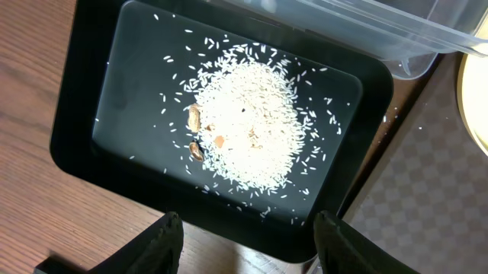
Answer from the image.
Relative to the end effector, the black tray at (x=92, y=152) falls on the left.
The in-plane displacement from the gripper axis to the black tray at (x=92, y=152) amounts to 0.170 m left and 0.063 m down.
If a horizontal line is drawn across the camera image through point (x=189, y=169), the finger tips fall below it.
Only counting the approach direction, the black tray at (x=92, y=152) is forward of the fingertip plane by 0.167 m.
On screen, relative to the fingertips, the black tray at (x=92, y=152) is higher.
